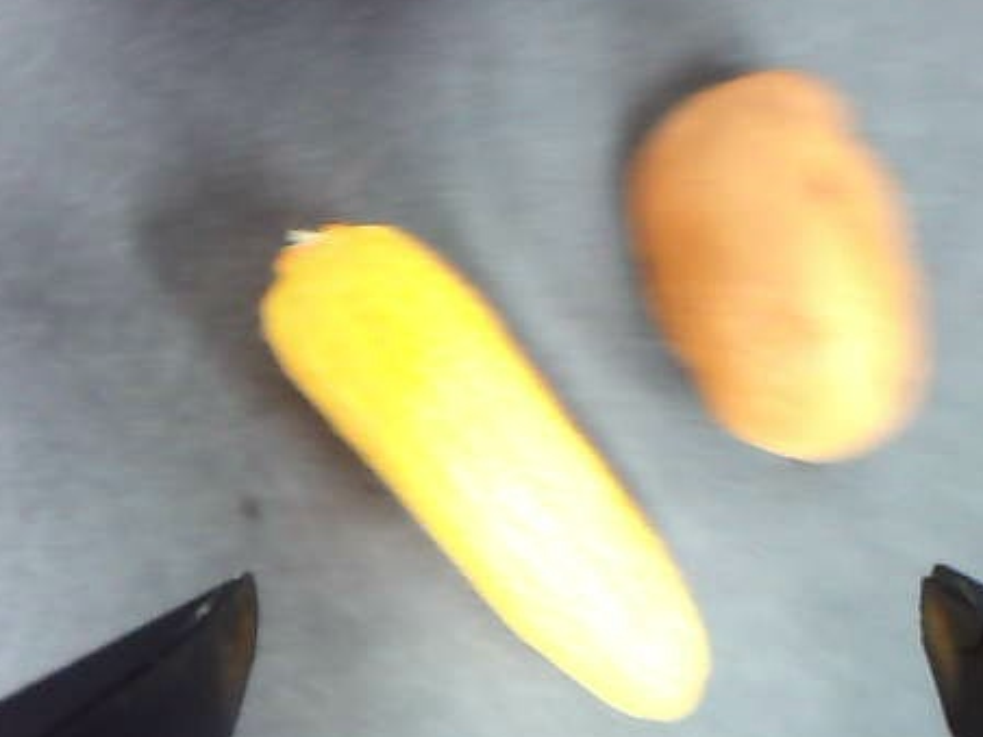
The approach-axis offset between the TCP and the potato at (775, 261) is 10.1 cm.
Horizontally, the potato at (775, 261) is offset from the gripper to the right.
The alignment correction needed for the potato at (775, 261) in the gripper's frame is 4.0 cm right and 2.5 cm up.
